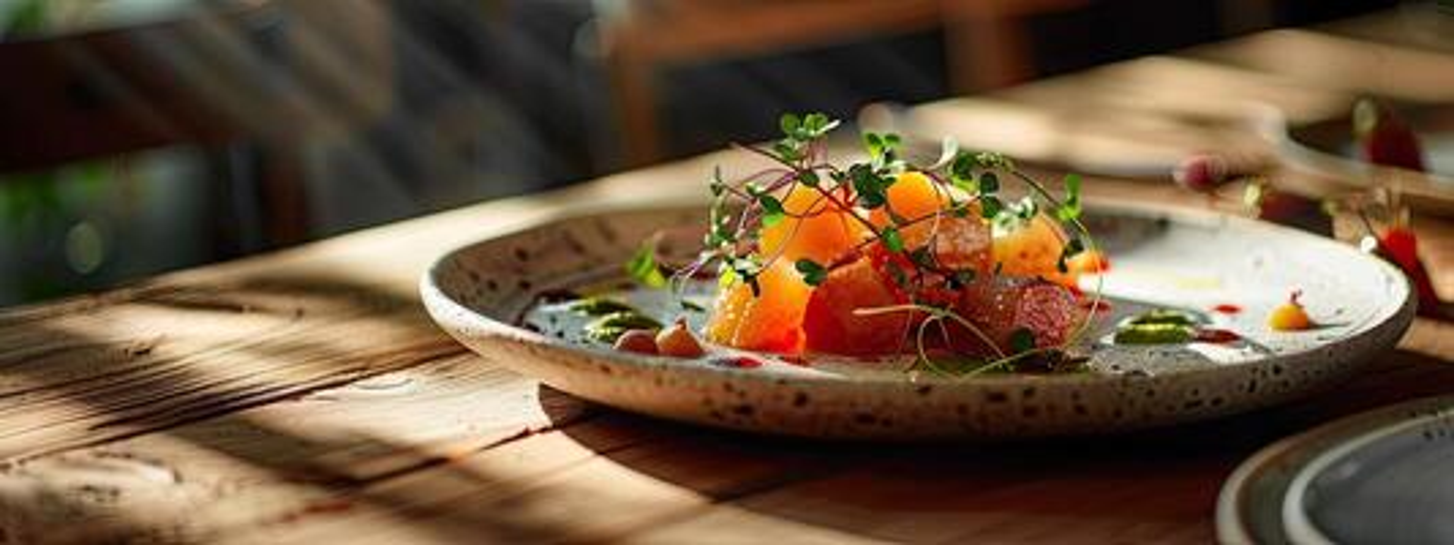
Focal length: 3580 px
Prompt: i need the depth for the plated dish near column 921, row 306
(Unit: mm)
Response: 921 mm

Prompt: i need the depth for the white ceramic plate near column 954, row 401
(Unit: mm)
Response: 874 mm

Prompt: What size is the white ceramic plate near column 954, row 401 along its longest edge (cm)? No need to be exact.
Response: 25 cm

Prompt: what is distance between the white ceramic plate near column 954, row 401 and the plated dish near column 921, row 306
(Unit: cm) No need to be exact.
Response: 5 cm

